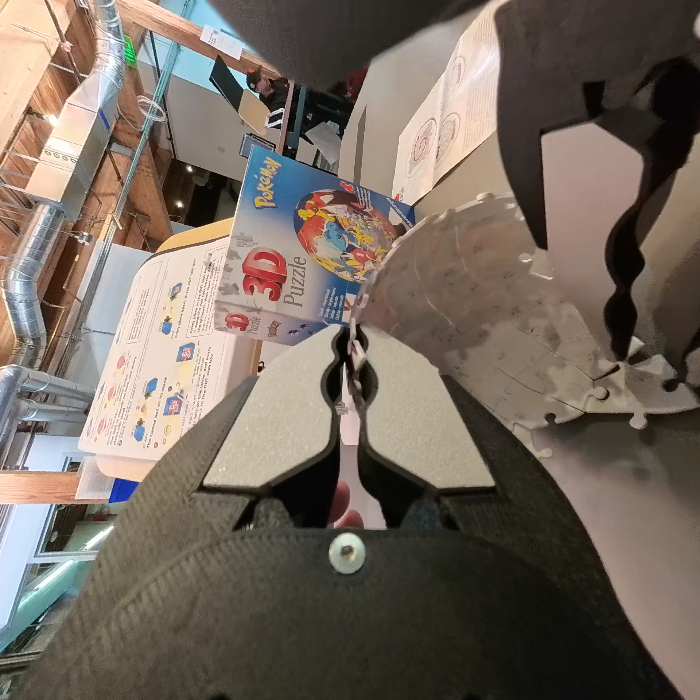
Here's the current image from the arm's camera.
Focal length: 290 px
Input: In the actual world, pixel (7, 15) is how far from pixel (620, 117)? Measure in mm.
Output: 5139
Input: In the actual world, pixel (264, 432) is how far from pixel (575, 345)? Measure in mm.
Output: 158
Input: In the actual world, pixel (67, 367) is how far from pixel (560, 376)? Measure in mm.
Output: 5088
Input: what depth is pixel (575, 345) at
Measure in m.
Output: 0.150
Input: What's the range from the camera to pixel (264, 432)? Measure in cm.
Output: 7.5
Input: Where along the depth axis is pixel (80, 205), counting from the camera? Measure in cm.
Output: 297.3
